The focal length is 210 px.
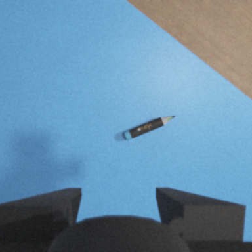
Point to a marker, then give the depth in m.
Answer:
(147, 127), 0.386 m

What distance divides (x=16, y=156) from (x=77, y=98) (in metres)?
0.168

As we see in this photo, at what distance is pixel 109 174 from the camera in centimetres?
41.4

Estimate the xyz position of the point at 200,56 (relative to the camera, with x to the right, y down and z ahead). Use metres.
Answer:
(0.425, -0.400, 1.221)

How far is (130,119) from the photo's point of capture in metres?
0.401

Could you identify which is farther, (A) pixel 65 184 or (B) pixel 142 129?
(A) pixel 65 184

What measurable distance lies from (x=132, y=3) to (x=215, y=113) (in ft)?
3.384

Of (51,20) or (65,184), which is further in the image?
(65,184)

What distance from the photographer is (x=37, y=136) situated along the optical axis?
40.3 cm

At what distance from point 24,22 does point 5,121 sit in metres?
0.186

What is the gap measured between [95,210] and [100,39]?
1.082 feet

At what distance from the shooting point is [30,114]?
39.8cm

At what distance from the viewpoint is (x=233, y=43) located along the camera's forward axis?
1.215 metres

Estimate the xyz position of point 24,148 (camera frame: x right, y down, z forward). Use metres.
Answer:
(-0.199, 0.044, 0.406)

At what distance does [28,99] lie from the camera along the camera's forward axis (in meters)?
0.395

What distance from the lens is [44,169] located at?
411mm

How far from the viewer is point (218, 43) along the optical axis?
121.4 centimetres
